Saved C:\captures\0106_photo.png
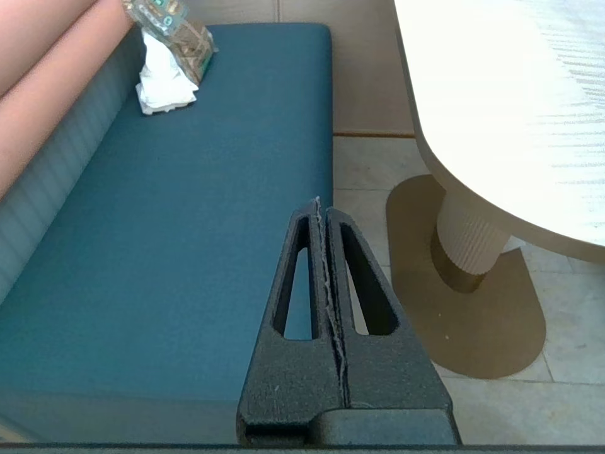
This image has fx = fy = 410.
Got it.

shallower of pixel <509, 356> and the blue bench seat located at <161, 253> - the blue bench seat located at <161, 253>
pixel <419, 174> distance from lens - 155.7 cm
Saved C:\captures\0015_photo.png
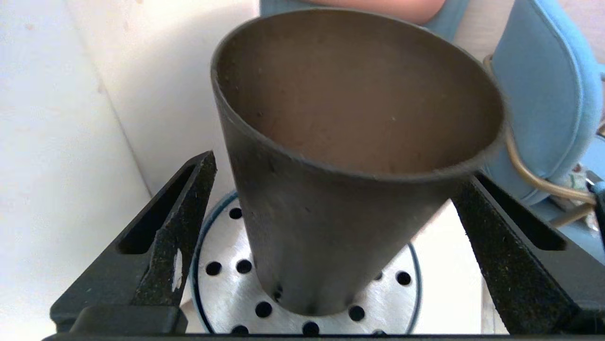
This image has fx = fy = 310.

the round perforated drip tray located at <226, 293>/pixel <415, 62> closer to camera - pixel <415, 62>
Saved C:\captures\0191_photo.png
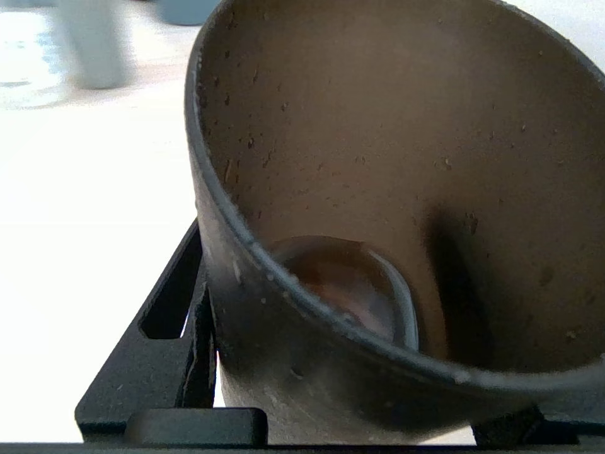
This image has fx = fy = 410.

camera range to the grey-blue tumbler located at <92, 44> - 46.4 cm
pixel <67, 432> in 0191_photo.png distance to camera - 22.9 cm
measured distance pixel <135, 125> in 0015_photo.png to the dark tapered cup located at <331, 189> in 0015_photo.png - 7.0 cm
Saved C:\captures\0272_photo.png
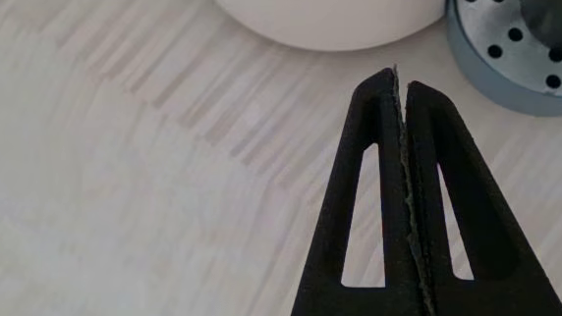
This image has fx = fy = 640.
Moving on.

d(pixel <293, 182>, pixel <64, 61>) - 17.6 cm
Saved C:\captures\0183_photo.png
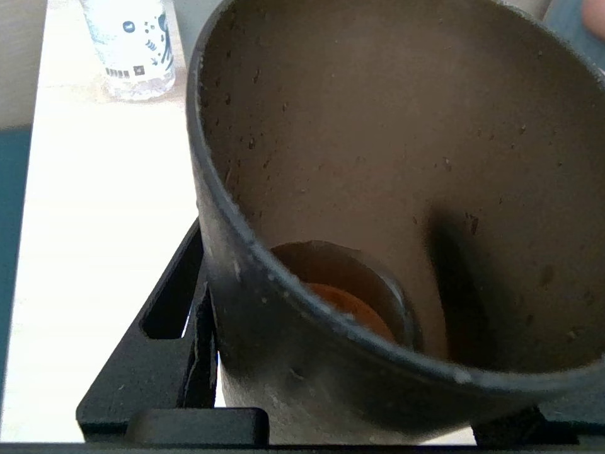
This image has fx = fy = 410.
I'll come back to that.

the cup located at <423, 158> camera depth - 13.5 cm
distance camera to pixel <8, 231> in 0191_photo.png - 33.4 cm
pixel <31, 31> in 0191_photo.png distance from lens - 42.1 cm
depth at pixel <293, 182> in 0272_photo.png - 39.2 cm
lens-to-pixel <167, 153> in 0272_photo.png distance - 41.1 cm
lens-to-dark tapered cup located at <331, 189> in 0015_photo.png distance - 6.3 cm
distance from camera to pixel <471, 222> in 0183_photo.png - 12.7 cm
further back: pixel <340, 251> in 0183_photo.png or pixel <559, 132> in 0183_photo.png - pixel <340, 251> in 0183_photo.png
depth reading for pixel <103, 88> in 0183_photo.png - 42.1 cm
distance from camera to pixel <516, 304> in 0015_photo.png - 8.0 cm
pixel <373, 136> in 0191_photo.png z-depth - 14.2 cm
